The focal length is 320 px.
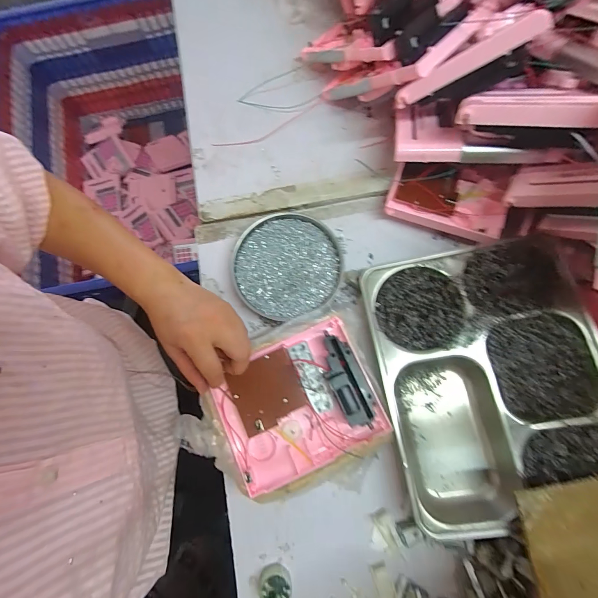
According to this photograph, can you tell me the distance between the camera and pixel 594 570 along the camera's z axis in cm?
28.8

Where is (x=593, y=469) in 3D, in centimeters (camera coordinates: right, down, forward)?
(27.4, 15.8, 31.1)

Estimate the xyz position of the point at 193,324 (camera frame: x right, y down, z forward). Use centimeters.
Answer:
(-10.4, 2.5, 30.7)

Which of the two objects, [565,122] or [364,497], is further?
[364,497]

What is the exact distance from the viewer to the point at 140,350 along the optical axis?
1.271ft

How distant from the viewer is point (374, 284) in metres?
0.38

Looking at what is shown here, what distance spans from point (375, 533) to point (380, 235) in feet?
1.14

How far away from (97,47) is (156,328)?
111.6 centimetres

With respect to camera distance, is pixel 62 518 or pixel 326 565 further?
pixel 326 565

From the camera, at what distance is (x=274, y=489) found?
1.062 feet

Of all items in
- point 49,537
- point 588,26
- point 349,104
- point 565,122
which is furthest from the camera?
point 349,104

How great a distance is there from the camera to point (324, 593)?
34.8 cm

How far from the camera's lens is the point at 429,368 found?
379 mm

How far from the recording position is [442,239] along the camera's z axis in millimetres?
416

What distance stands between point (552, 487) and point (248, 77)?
60.4cm

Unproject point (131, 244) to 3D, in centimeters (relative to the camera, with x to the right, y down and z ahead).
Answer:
(-18.8, -6.2, 34.5)

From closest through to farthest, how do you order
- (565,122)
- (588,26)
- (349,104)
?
(565,122) < (588,26) < (349,104)

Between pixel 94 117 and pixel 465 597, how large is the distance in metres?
1.61

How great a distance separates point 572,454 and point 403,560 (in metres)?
0.20

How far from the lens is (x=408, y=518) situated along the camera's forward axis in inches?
14.25

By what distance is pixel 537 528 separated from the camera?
0.946ft

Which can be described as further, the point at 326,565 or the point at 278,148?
the point at 278,148

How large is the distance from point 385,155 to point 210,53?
0.33 m
